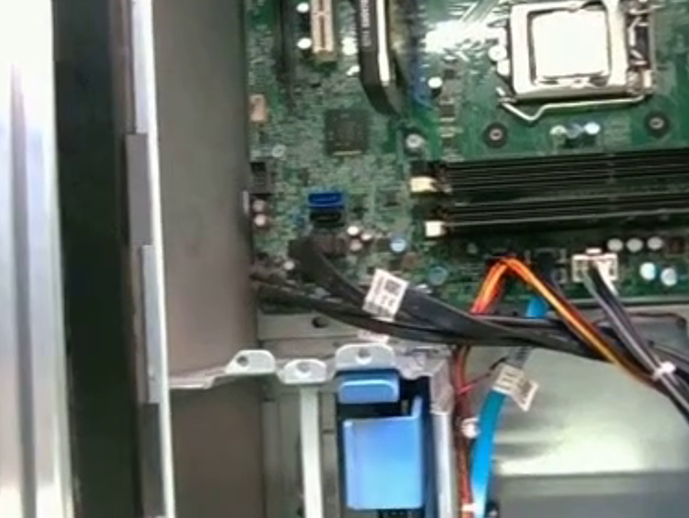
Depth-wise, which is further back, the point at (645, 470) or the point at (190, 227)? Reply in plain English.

The point at (645, 470) sits farther back.

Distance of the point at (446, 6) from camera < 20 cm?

No.

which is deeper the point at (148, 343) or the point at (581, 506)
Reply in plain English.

It would be the point at (581, 506).

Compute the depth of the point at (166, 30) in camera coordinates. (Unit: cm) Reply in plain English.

It's about 28 cm away.

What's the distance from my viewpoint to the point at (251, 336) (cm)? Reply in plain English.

Somewhere near 36 cm.

